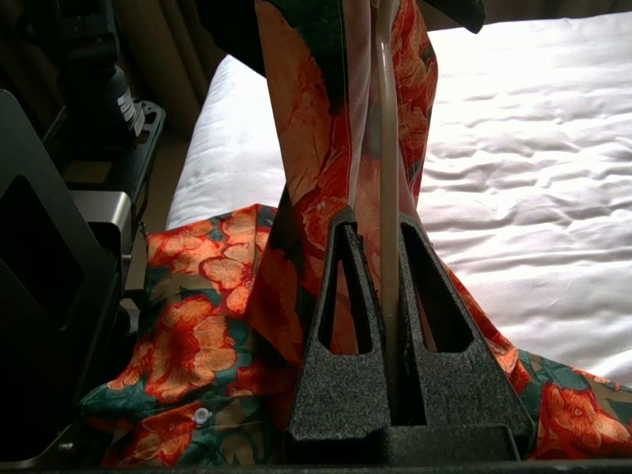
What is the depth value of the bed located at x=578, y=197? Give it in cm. 48.3 centimetres
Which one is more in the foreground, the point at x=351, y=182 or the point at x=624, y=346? the point at x=351, y=182
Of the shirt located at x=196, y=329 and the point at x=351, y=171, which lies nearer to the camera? the point at x=351, y=171
